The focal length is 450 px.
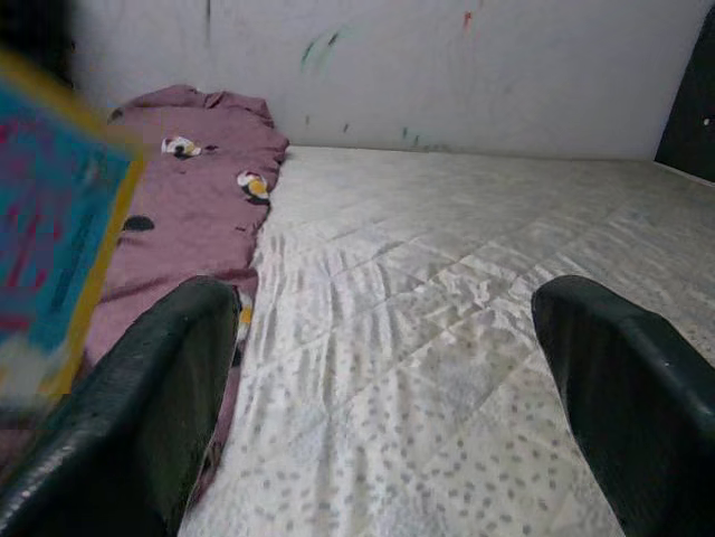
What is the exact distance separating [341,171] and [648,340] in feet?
3.62

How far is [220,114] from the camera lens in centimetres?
122.1

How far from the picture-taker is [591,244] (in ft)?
2.69

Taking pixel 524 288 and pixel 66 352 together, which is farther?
pixel 524 288

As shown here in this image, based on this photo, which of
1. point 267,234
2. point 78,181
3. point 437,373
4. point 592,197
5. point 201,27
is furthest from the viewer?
point 201,27

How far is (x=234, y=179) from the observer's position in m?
0.91

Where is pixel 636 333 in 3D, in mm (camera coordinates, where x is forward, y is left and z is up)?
(70, -43, -11)

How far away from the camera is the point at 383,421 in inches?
16.14

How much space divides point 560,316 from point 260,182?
2.834 feet

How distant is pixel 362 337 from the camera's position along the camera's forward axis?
1.714 feet

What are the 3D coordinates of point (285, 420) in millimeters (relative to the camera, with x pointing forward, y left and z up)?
(405, 66, -139)

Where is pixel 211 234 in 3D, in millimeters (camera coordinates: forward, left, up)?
(700, 228, 46)

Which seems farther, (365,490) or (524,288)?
(524,288)

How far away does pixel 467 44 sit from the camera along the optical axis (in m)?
1.32

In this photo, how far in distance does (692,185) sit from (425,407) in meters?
1.25

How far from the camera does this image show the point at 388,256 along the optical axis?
28.24 inches

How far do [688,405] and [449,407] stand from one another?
0.39 m

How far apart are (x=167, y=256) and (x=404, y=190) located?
1.896ft

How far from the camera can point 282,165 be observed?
116.6 centimetres

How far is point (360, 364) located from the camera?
479 mm

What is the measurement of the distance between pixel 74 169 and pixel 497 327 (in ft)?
1.54

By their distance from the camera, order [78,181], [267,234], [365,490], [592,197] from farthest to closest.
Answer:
[592,197]
[267,234]
[365,490]
[78,181]

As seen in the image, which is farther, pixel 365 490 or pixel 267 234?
pixel 267 234
